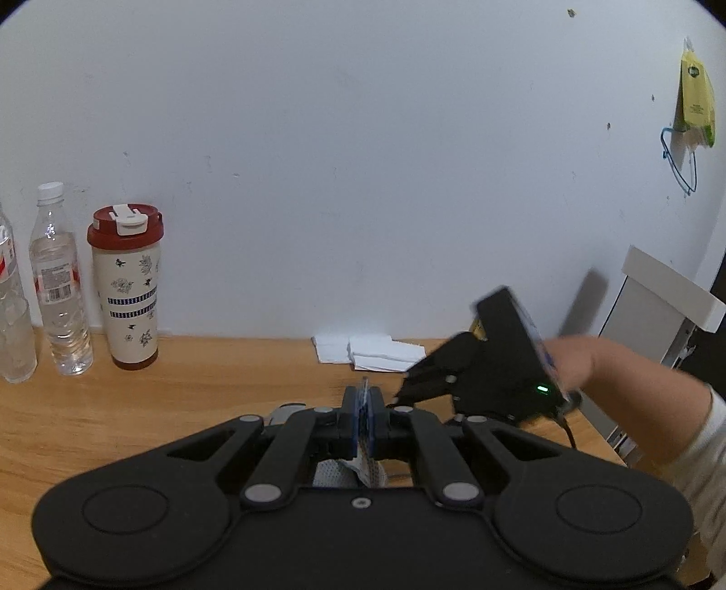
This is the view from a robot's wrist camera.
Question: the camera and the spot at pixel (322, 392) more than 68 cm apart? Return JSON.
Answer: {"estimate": false}

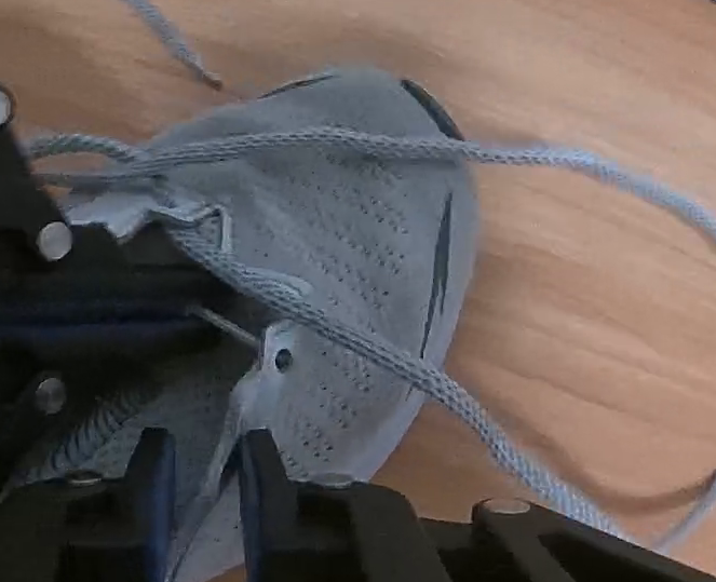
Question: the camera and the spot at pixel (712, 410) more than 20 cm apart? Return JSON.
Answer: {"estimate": true}

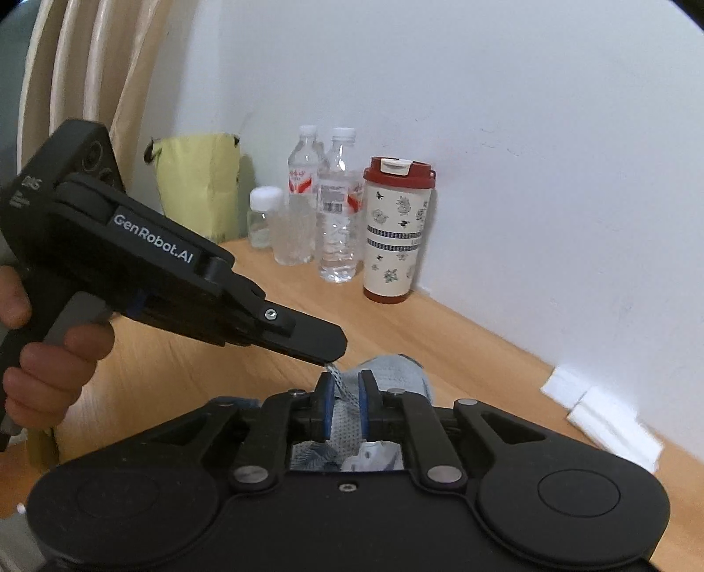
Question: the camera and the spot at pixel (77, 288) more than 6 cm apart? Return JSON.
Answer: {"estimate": true}

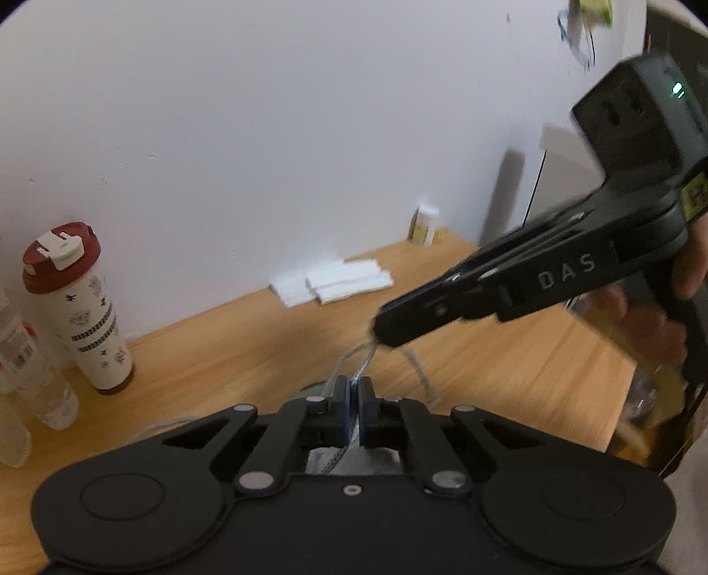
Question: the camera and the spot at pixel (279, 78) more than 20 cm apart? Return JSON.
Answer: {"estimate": true}

